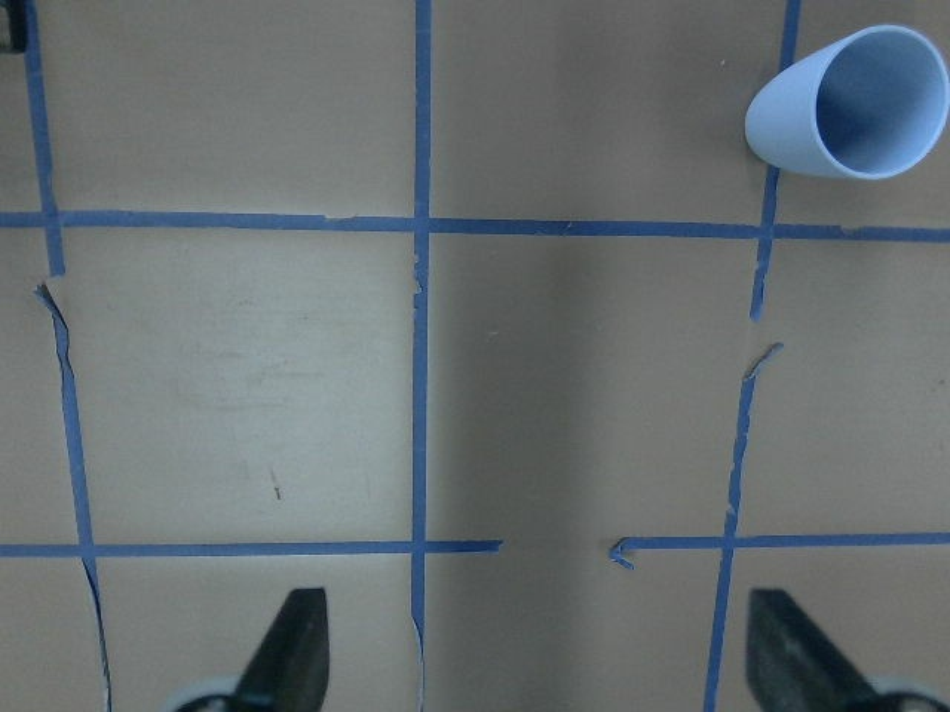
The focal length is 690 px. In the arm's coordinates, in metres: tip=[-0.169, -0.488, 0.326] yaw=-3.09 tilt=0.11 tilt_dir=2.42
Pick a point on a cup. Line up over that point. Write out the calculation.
Cup: at (855, 110)
Going straight down, the gripper lands at: (463, 353)
Error right in the image ≈ 0.250 m
Error up in the image ≈ 0.154 m
Image right, in the arm's axes = (cos(yaw), sin(yaw)) = (cos(-3.09), sin(-3.09)) = (-0.999, -0.052)
Image up, in the arm's axes = (-sin(yaw), cos(yaw)) = (0.052, -0.999)
Move = error right × image right + error up × image up = 0.250 × (-0.999, -0.052) + 0.154 × (0.052, -0.999) = (-0.242, -0.167) m
Target = tip + move = (-0.169, -0.488) + (-0.242, -0.167) = (-0.411, -0.655) m
Length of the move = √((-0.242)² + (-0.167)²) = 0.294 m
Lined up to begin with (within 0.02 m)? 0.294 ≥ 0.02, so no
